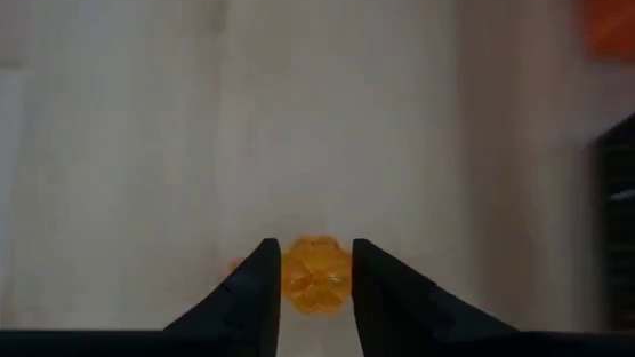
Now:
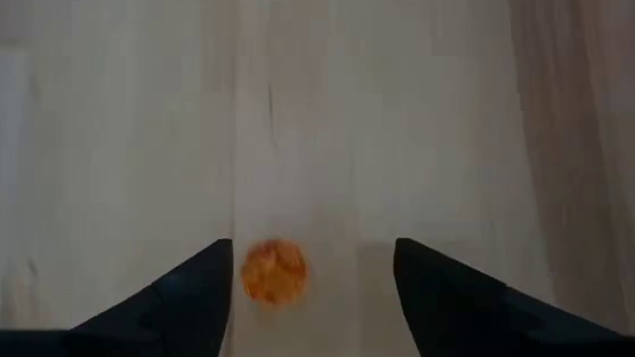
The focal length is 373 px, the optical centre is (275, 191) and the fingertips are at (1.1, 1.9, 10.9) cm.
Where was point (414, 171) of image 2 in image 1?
[375, 176]
